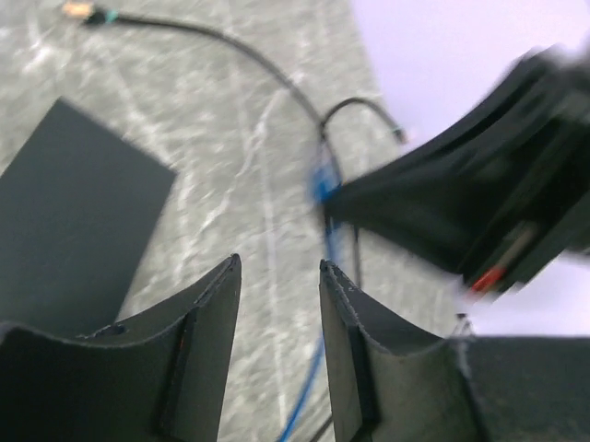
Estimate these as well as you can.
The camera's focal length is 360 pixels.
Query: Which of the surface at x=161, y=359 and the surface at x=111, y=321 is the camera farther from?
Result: The surface at x=111, y=321
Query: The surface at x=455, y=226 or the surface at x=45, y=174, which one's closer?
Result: The surface at x=455, y=226
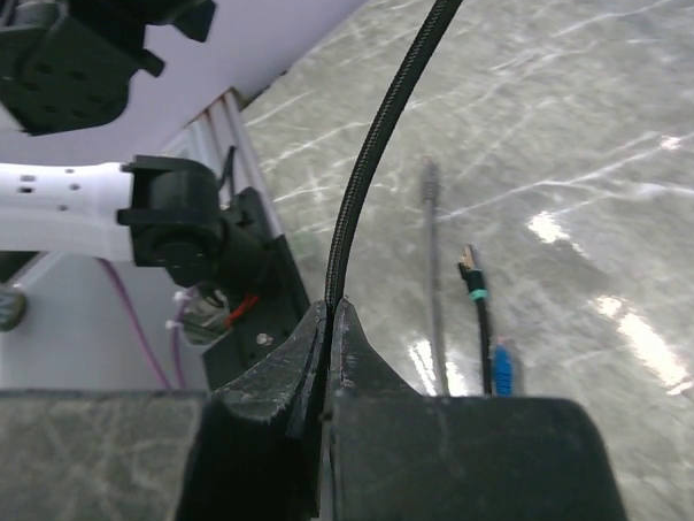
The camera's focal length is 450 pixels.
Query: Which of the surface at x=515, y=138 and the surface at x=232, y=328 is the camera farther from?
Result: The surface at x=232, y=328
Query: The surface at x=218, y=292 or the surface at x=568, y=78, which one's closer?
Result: The surface at x=568, y=78
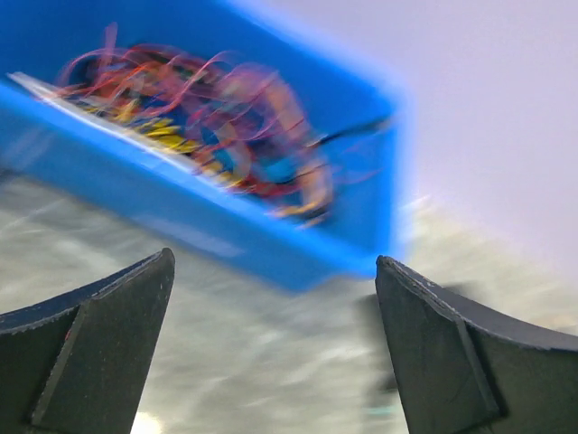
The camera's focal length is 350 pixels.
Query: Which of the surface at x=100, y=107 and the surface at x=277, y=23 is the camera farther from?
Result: The surface at x=277, y=23
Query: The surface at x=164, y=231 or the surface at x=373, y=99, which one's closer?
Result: The surface at x=164, y=231
